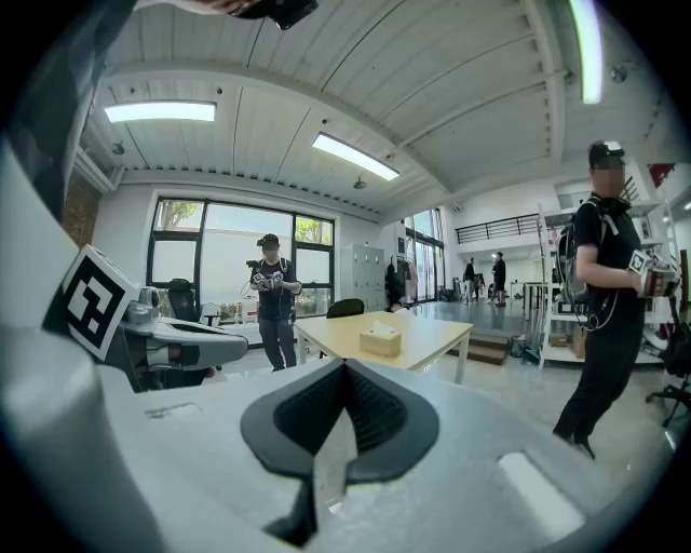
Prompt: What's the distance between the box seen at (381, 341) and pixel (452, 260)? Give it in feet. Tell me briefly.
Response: Close to 17.7 ft.

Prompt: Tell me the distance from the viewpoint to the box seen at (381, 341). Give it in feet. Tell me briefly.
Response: The camera is 2.1 ft from the box seen at (381, 341).

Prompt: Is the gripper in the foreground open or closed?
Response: The gripper appears to be closed, with the tips of its two black fingers meeting.

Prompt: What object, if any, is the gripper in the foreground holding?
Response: Nothing is being held.

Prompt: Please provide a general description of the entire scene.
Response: The photo presents a wide, fisheye view of a bright indoor workspace with a high ceiling, large windows and strip lights. A light-coloured table with a tissue box on it stands near the centre, and two people wearing dark clothing and headgear stand on either side of the room with equipment in their hands. Further people, shelving and a railing are visible in the background.

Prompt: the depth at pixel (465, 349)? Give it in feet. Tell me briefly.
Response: 3.1 ft from the camera.

